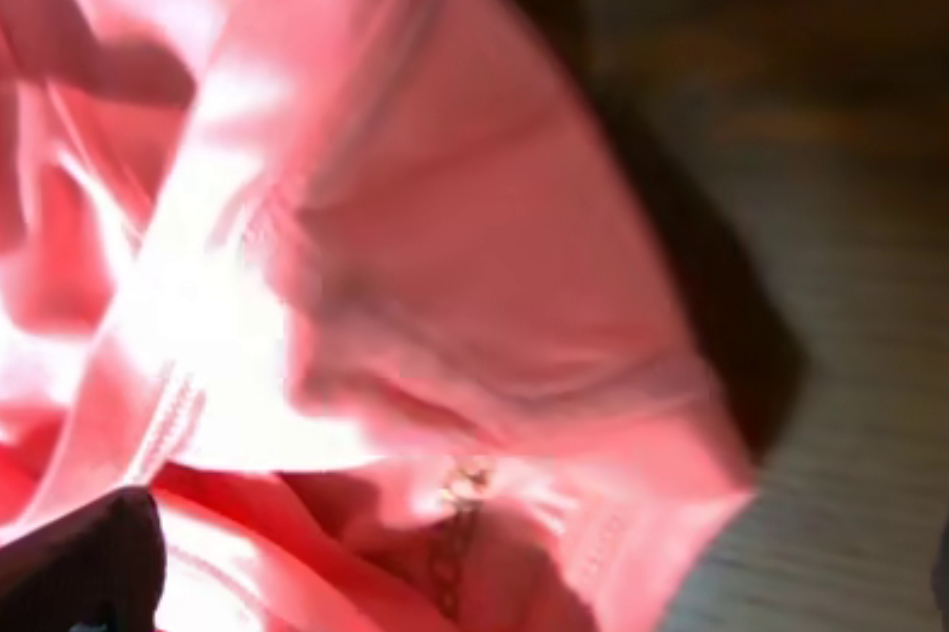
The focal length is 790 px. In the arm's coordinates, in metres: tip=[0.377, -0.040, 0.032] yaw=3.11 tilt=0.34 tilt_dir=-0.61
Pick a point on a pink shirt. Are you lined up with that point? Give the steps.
Pink shirt: at (219, 250)
Going straight down, the gripper lands at: (576, 495)
Error right in the picture: about -0.046 m
Error up in the picture: about 0.035 m
Picture right, in the arm's axes = (cos(yaw), sin(yaw)) = (cos(3.11), sin(3.11)) = (-1.000, 0.032)
Picture up, in the arm's axes = (-sin(yaw), cos(yaw)) = (-0.032, -1.000)
Move = error right * picture right + error up * picture up = -0.046 * (-1.000, 0.032) + 0.035 * (-0.032, -1.000) = (0.045, -0.036) m
Goal = tip + move = (0.377, -0.040) + (0.045, -0.036) = (0.422, -0.076) m
Distance to move = sqrt(0.045^2 + (-0.036)^2) = 0.058 m
Lined up (within 0.02 m)? 0.058 >= 0.02, so no
